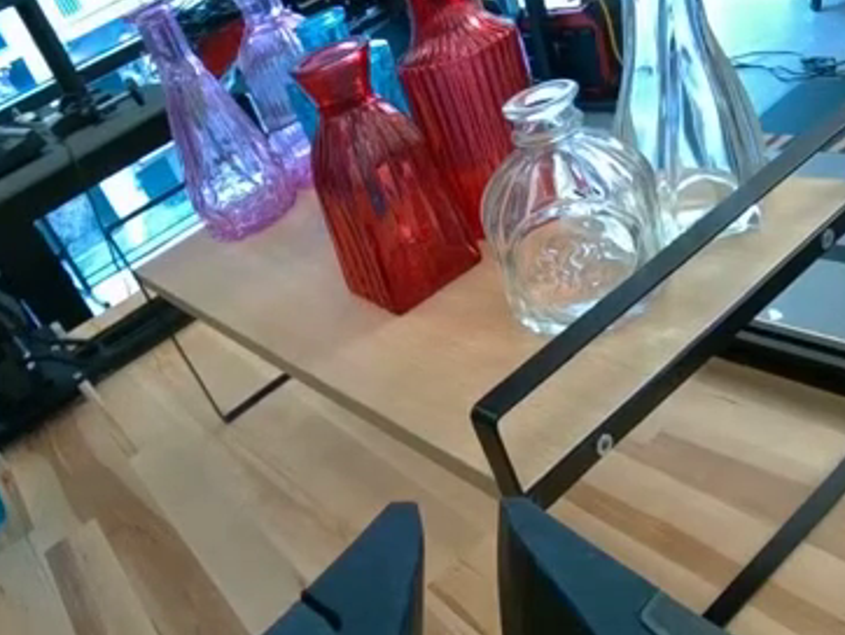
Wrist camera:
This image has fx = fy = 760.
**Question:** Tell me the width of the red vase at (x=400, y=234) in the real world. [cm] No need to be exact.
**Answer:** 5 cm

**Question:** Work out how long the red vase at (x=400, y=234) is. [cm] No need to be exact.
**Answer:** 11 cm

